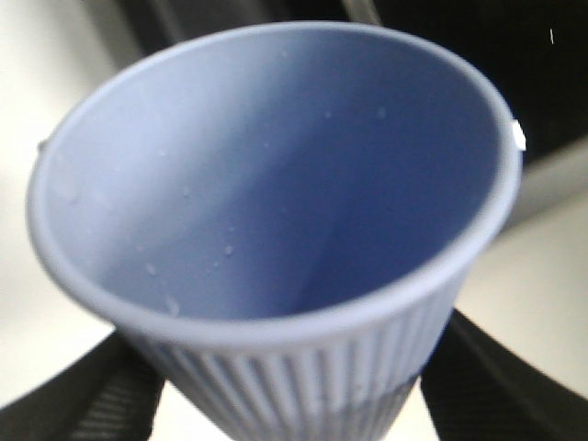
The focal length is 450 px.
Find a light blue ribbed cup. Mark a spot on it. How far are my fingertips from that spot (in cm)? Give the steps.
Where the fingertips would meet: at (300, 333), depth ≈ 11.7 cm
Light blue ribbed cup: at (274, 201), depth ≈ 12.8 cm
Forward = object depth - fingertip depth = 12.8 - 11.7 = 1.1 cm
Right of the fingertips ≈ -0.7 cm
Down from the fingertips ≈ -3.4 cm
Straight-line distance = √(forward² + right² + down²) = √(1.1² + (-0.7)² + (-3.4)²) = 3.6 cm
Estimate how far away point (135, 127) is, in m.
0.100
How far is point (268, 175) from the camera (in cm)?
12.3
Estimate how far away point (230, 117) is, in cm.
11.1
